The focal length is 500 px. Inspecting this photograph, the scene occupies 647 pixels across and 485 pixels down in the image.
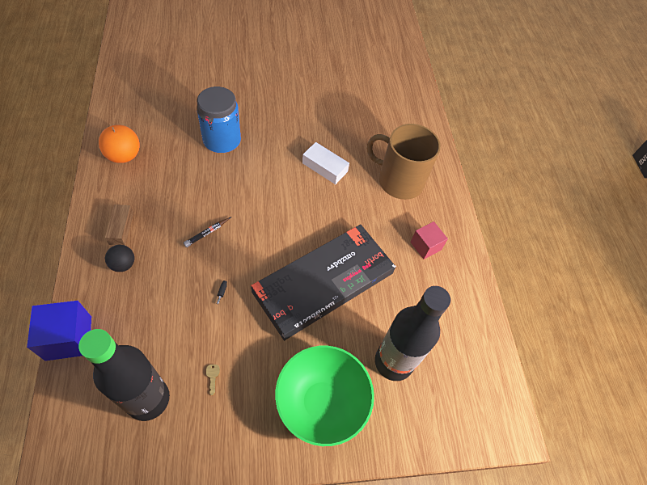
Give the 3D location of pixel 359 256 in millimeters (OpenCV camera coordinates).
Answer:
(58, 23, 799)

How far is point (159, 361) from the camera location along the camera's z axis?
71.5cm

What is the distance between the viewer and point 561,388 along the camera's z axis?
1520 millimetres

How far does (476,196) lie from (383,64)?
3.073ft

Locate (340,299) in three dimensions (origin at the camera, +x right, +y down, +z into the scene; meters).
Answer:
(0.027, 0.087, 0.758)

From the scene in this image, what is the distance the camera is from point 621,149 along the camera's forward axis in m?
2.060

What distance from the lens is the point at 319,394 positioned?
27.79 inches

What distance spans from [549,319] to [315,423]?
47.89 inches

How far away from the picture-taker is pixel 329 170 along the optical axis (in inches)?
34.92

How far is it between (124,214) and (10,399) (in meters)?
0.924

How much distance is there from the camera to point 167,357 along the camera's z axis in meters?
0.719

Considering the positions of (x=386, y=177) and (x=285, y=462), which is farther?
(x=386, y=177)

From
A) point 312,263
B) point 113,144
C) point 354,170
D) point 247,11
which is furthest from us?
point 247,11

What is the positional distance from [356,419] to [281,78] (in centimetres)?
69.8

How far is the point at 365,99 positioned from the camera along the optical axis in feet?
3.348

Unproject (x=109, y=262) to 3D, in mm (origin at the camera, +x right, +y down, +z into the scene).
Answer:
(-324, 30, 750)

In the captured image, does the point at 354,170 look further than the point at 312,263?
Yes

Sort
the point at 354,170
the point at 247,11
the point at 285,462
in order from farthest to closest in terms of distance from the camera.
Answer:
the point at 247,11
the point at 354,170
the point at 285,462

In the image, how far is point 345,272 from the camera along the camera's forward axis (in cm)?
78.2

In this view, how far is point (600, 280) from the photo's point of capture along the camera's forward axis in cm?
173.0

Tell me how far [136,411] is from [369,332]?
0.344 meters

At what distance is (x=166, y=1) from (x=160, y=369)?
2.804 feet
